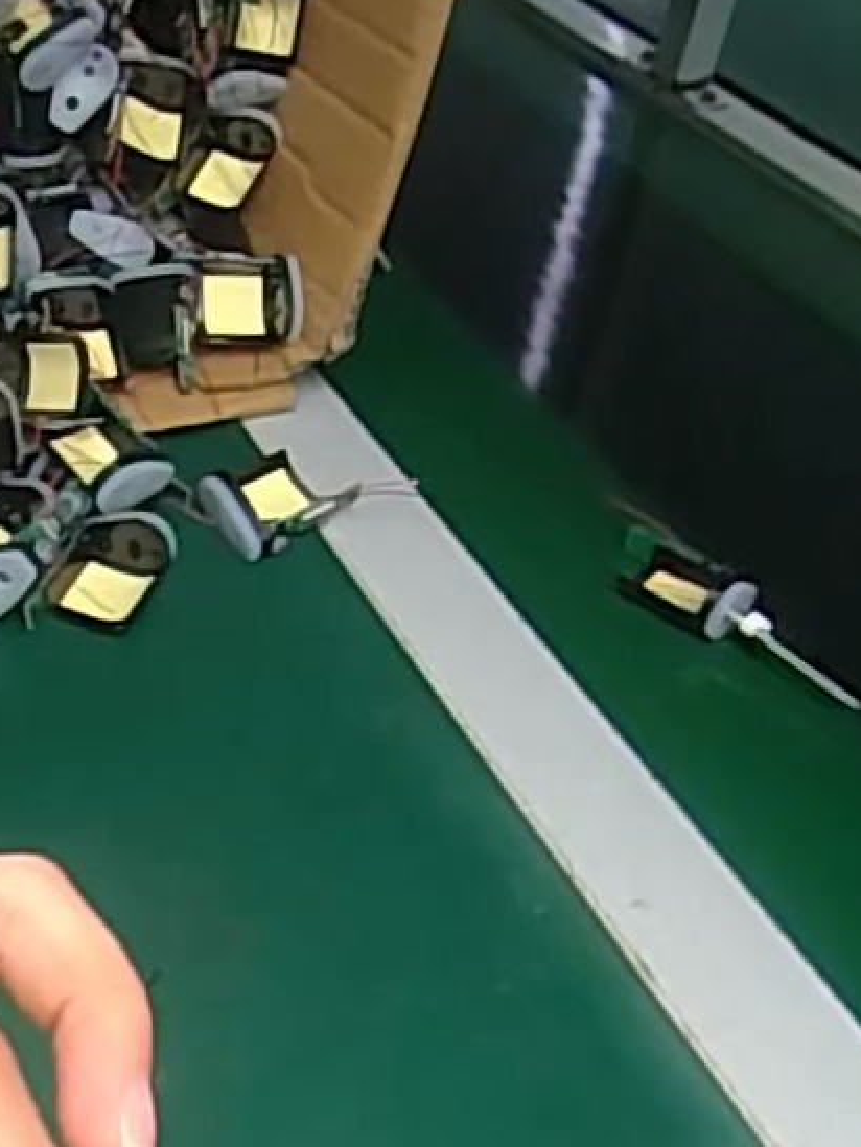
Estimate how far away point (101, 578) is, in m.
0.484
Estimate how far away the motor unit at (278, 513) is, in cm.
54.2
